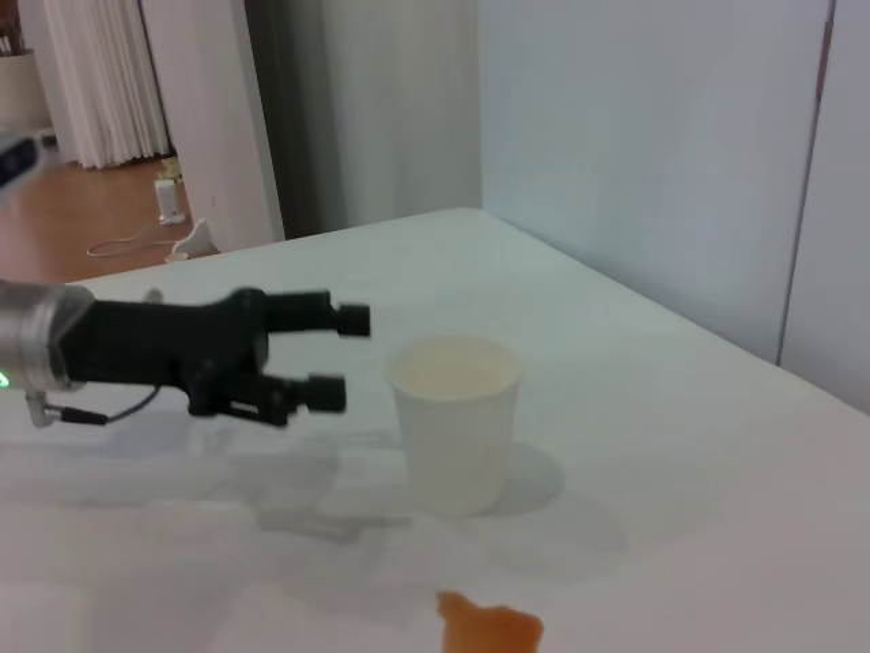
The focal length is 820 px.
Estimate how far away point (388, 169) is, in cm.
147.8
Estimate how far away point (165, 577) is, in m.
0.42
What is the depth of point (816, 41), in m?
0.52
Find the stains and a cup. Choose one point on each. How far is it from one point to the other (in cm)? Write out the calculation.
Stains: pixel (491, 629), depth ≈ 38.0 cm
Cup: pixel (454, 423), depth ≈ 41.3 cm
Difference across the image ≈ 9.1 cm
Depth difference = 41.3 − 38.0 = 3.3 cm
Straight-line distance = √(difference across the image² + depth difference²) = √(9.1² + 3.3²) = 9.7 cm
